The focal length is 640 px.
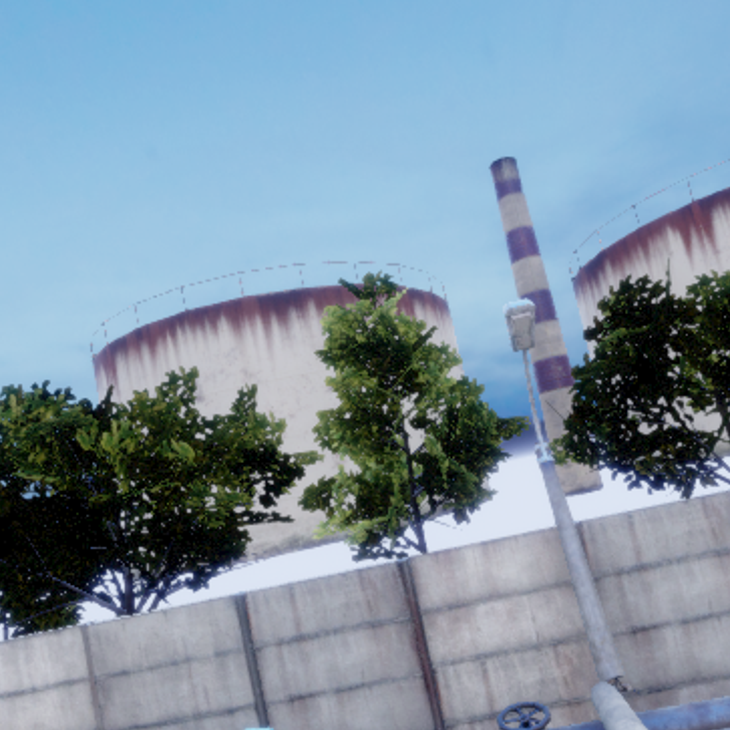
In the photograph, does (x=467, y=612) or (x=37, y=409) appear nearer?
(x=467, y=612)

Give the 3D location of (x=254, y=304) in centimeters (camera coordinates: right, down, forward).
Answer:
(-1299, -684, 7924)

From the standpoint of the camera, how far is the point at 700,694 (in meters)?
9.58

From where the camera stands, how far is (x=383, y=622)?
1048 cm

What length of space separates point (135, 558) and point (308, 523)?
58.3 meters

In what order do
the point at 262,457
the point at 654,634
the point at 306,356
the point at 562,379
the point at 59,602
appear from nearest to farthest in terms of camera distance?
the point at 654,634
the point at 262,457
the point at 59,602
the point at 562,379
the point at 306,356

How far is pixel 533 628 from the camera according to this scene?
1017cm

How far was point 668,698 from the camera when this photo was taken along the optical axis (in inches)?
380

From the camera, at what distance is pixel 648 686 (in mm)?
9729

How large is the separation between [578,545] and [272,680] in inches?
220

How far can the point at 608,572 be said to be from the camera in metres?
10.1

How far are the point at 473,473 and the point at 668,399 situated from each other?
16.4 ft

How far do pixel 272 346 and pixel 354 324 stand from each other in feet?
201

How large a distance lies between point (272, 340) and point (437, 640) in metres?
69.5

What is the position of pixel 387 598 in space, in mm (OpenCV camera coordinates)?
(393, 3949, 10522)

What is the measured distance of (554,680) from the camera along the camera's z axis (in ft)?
32.8

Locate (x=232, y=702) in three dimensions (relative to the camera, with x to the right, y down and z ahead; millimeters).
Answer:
(-2234, 5784, 10721)

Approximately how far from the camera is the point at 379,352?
17.1 metres

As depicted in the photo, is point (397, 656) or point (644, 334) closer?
point (397, 656)

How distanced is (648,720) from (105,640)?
8864 millimetres

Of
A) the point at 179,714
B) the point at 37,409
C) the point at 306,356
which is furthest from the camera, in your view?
the point at 306,356

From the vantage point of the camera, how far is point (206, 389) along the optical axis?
78.2 metres

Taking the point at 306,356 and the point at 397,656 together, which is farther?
the point at 306,356
